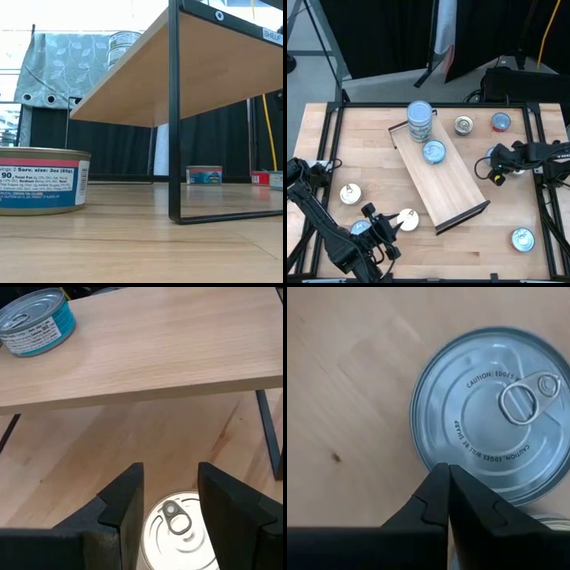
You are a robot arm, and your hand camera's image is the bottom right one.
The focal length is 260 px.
> How should I move — left/right, up/down — so the gripper aims at the silver pull-tab tin at <497, 412>? Tell me briefly.
Translate 31 millimeters to the right and 13 millimeters up.
> How far in front of the end effector tip, along its axis, is the silver pull-tab tin at <497, 412>? Tell me briefly.
Around 46 millimeters forward.
